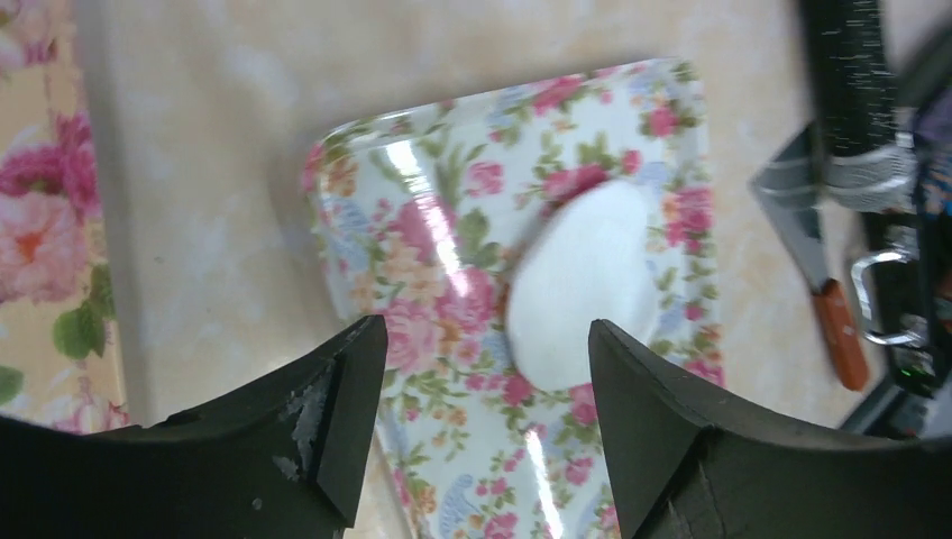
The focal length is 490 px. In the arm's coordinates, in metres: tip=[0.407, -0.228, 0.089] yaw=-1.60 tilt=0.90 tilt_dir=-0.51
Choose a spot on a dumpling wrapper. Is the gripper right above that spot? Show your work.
Dumpling wrapper: pixel (583, 281)
Spot straight below the gripper: (405, 301)
Offset right in the image ~ 0.089 m
Offset up in the image ~ 0.005 m
Image right, in the arm's axes = (cos(yaw), sin(yaw)) = (cos(-1.60), sin(-1.60)) = (-0.029, -1.000)
Image up, in the arm's axes = (-sin(yaw), cos(yaw)) = (1.000, -0.029)
Move = offset right * image right + offset up * image up = 0.089 * (-0.029, -1.000) + 0.005 * (1.000, -0.029) = (0.002, -0.089) m
Target = tip + move = (0.407, -0.228) + (0.002, -0.089) = (0.409, -0.317) m
Length of the move = sqrt(0.002**2 + (-0.089)**2) = 0.089 m
Lined up (within 0.02 m)? 0.089 >= 0.02, so no
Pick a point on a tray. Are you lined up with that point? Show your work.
Tray: pixel (438, 180)
Spot straight below the gripper: (405, 301)
Offset right in the image ~ 0.014 m
Offset up in the image ~ 0.051 m
Image right, in the arm's axes = (cos(yaw), sin(yaw)) = (cos(-1.60), sin(-1.60)) = (-0.029, -1.000)
Image up, in the arm's axes = (-sin(yaw), cos(yaw)) = (1.000, -0.029)
Move = offset right * image right + offset up * image up = 0.014 * (-0.029, -1.000) + 0.051 * (1.000, -0.029) = (0.051, -0.015) m
Target = tip + move = (0.407, -0.228) + (0.051, -0.015) = (0.458, -0.243) m
Length of the move = sqrt(0.051**2 + (-0.015)**2) = 0.053 m
Lined up (within 0.02 m)? 0.053 >= 0.02, so no
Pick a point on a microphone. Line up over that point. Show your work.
Microphone: pixel (870, 162)
Spot straight below the gripper: (405, 301)
Offset right in the image ~ 0.322 m
Offset up in the image ~ 0.076 m
Image right, in the arm's axes = (cos(yaw), sin(yaw)) = (cos(-1.60), sin(-1.60)) = (-0.029, -1.000)
Image up, in the arm's axes = (-sin(yaw), cos(yaw)) = (1.000, -0.029)
Move = offset right * image right + offset up * image up = 0.322 * (-0.029, -1.000) + 0.076 * (1.000, -0.029) = (0.067, -0.324) m
Target = tip + move = (0.407, -0.228) + (0.067, -0.324) = (0.474, -0.552) m
Length of the move = sqrt(0.067**2 + (-0.324)**2) = 0.331 m
Lined up before the move (within 0.02 m)? 0.331 >= 0.02, so no
